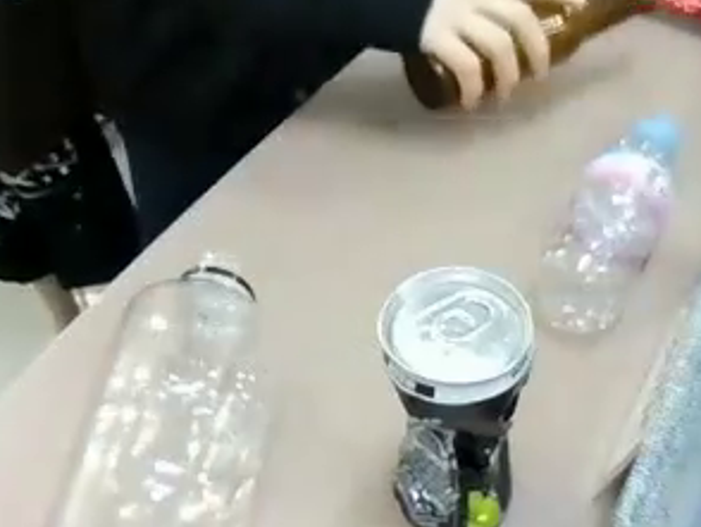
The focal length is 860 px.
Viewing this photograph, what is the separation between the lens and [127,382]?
432 millimetres

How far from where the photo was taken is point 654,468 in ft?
0.978

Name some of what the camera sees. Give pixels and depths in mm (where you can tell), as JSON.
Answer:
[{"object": "clear plastic bottle", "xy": [149, 490]}, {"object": "table", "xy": [325, 230], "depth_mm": 522}]

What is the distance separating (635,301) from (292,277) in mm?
196

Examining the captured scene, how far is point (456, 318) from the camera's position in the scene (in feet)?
0.986

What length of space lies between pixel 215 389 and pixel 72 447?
0.079 m

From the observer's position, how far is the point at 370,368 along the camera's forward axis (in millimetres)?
446

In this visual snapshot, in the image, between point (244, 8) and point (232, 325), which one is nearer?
point (232, 325)

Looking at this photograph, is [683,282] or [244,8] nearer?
[683,282]

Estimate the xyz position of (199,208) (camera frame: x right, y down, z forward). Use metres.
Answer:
(-0.095, -0.036, 0.541)

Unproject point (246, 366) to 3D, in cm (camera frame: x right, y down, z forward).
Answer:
(-5.4, 5.3, 44.5)

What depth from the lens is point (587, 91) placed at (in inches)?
24.38

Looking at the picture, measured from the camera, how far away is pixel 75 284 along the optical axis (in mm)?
1376

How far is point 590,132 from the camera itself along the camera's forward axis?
58.4cm

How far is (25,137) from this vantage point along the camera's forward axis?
105.9 cm

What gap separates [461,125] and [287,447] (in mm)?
279

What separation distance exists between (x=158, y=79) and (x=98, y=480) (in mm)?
402
